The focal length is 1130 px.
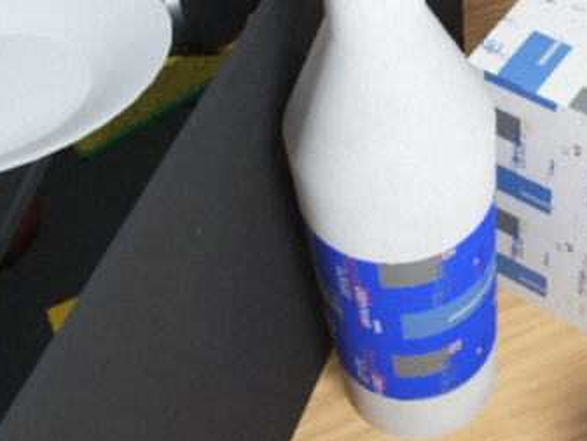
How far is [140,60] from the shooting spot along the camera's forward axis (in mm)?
457

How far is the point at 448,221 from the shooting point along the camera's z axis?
397 millimetres

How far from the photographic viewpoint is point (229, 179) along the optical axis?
1.312ft

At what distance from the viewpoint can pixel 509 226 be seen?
0.522m

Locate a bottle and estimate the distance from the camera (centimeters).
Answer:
[392, 153], 37.1 centimeters
